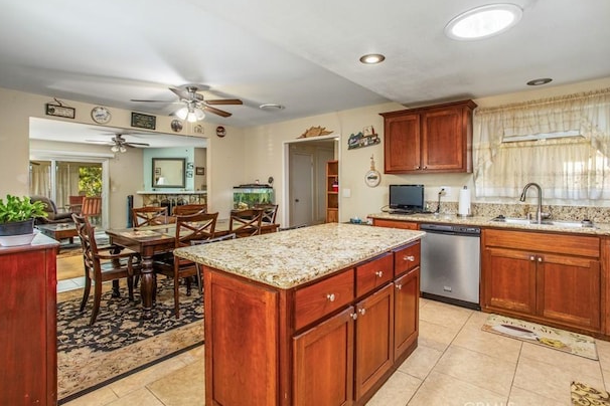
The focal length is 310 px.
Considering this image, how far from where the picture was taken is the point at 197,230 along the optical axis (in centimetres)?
306

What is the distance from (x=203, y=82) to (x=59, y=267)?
145 inches

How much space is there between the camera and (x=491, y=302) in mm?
2971

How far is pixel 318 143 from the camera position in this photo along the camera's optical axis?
23.5ft

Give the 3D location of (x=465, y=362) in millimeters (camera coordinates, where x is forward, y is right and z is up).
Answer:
(2190, 1118, -1110)

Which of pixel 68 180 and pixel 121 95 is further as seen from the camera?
pixel 68 180

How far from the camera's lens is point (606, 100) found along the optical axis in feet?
9.27

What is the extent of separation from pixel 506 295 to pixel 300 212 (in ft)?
14.4

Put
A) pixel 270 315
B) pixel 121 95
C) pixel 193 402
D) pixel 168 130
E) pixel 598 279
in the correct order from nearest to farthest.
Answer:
pixel 270 315, pixel 193 402, pixel 598 279, pixel 121 95, pixel 168 130

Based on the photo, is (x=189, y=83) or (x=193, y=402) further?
(x=189, y=83)

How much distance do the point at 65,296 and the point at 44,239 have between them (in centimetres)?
239

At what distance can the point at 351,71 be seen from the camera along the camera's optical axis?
8.74ft

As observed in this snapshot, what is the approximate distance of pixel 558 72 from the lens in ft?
8.88

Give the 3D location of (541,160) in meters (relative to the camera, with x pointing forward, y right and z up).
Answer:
(3.15, 2.37, 0.43)

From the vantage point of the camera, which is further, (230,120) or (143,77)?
(230,120)

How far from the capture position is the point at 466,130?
3316 millimetres

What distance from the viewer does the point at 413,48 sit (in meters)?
2.25

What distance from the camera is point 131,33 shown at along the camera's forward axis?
2.28m

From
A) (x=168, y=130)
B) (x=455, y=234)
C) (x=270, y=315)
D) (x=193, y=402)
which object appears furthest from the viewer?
(x=168, y=130)

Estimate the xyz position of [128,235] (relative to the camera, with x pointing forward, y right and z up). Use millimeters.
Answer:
(3063, -1716, -317)

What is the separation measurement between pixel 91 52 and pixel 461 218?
3.74 m

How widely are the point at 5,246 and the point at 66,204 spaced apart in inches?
332

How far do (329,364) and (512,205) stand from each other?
2.91 m
